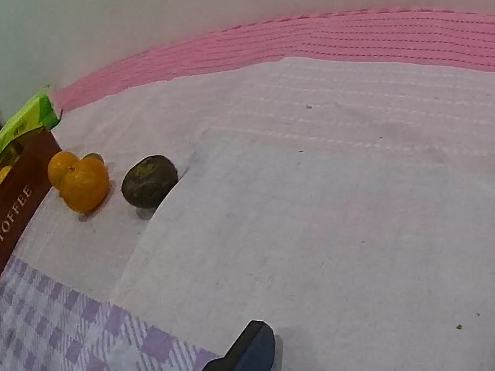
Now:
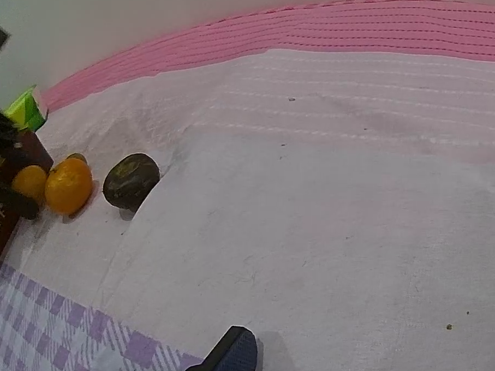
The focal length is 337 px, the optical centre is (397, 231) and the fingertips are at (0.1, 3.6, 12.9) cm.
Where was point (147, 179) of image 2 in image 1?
[165, 180]
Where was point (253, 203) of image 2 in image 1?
[271, 206]
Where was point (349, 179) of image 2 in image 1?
[364, 186]
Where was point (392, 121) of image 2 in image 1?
[405, 130]
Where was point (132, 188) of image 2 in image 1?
[150, 188]
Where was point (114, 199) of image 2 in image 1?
[132, 199]
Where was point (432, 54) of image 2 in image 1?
[444, 65]
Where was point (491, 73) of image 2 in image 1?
out of view
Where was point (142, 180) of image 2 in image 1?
[161, 181]
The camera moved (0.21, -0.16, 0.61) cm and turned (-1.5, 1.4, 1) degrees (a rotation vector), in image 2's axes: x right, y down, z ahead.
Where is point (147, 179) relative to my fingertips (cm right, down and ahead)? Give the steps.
Same point in image 1: (165, 180)
Lens distortion: too large to triangulate
Estimated depth ~ 14.5 cm
Right of the camera ~ -13.7 cm
Down from the camera ~ -2.8 cm
From the fingertips = (right, down, depth) - fingertips = (-13.7, -2.8, 14.5) - (0.1, 3.6, 12.9) = (-13.8, -6.4, 1.6) cm
Would closing now pinch that exact spot? no
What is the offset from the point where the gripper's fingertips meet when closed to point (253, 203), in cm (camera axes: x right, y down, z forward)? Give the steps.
Same point in image 1: (271, 206)
Lens distortion: too large to triangulate
Estimated depth ~ 14.8 cm
Right of the camera ~ -6.8 cm
Down from the camera ~ -1.3 cm
From the fingertips = (right, down, depth) - fingertips = (-6.8, -1.3, 14.8) - (0.1, 3.6, 12.9) = (-6.9, -4.9, 1.9) cm
Would closing now pinch that exact spot? no
